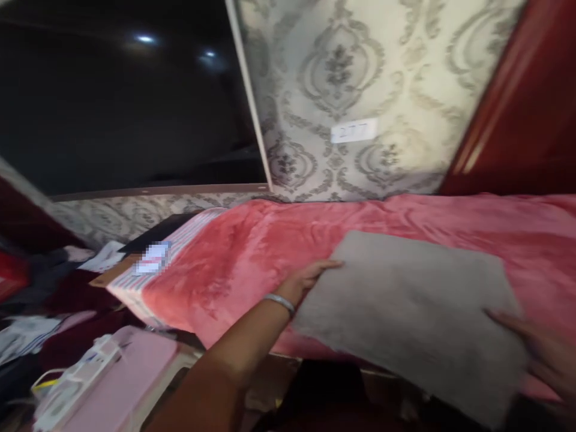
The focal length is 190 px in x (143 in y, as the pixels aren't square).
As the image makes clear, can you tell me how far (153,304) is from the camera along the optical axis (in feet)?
1.53

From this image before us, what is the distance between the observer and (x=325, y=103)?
584 millimetres

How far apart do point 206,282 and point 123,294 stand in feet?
0.94

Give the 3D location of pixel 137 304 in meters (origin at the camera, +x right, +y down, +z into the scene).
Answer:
(-0.465, 0.356, 0.559)

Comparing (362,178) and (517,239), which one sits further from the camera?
(362,178)

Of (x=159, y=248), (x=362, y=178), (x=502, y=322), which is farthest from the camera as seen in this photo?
(x=362, y=178)

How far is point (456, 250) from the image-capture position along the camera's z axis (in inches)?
17.97

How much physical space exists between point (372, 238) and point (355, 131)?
445mm

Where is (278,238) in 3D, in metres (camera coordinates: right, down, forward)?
(-0.032, 0.094, 0.599)

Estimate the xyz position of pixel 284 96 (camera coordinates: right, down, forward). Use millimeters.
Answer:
(-15, -473, 584)

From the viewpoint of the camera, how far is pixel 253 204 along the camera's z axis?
2.553 ft

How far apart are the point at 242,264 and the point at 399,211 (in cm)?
55.9

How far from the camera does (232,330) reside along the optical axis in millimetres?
296

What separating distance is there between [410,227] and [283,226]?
0.38 metres

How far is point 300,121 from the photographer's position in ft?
2.06

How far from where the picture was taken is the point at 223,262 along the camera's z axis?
52.3cm

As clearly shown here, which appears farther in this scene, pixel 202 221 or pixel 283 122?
pixel 202 221

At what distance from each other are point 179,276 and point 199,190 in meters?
0.47

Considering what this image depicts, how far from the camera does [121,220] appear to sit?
114.3 cm

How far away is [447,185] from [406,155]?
21.7cm

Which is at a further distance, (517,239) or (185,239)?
(185,239)

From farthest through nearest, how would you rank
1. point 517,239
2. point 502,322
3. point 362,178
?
point 362,178
point 517,239
point 502,322

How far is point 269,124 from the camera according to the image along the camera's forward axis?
64.6 cm
